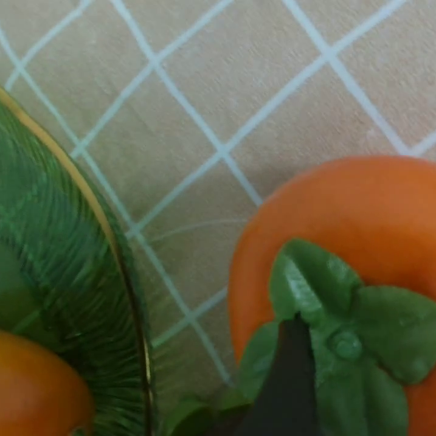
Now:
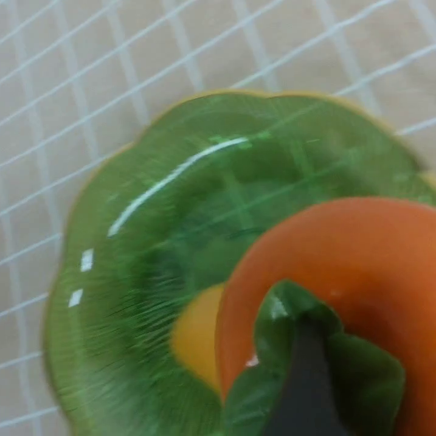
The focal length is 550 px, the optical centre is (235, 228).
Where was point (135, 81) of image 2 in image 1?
out of view
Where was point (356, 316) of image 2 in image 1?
on the gripper
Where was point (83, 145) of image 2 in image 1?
out of view
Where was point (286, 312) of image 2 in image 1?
on the gripper
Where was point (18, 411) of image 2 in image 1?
out of view
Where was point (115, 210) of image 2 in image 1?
out of view
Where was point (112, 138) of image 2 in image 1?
out of view
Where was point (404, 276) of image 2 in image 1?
moved
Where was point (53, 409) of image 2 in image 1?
out of view
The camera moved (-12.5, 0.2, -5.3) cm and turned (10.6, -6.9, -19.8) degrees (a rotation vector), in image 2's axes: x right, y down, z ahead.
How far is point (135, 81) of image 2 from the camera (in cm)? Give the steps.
In image 1: out of view, so can't triangulate
Depth by eye ≈ 40.5 cm
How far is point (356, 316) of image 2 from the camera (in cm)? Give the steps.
In image 1: it moves with the camera, so can't triangulate
Depth by eye ≈ 9.9 cm
